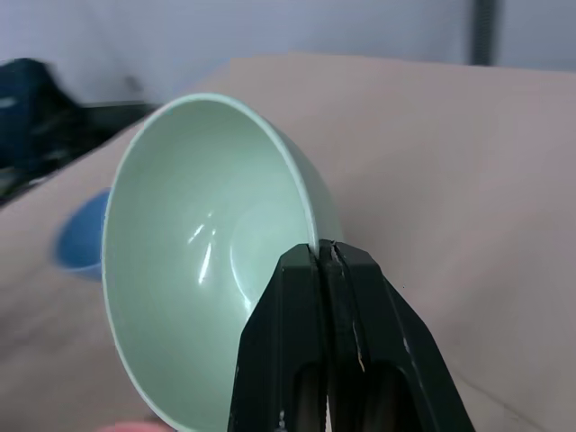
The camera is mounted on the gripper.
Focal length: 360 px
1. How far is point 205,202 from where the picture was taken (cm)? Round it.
18 centimetres
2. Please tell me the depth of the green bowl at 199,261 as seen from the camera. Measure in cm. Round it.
18 centimetres
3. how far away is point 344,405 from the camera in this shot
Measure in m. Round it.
0.06 metres
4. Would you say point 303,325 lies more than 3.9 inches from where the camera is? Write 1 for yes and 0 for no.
0
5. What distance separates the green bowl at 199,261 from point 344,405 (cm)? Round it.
13 centimetres
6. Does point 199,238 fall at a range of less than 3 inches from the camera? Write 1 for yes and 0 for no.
0
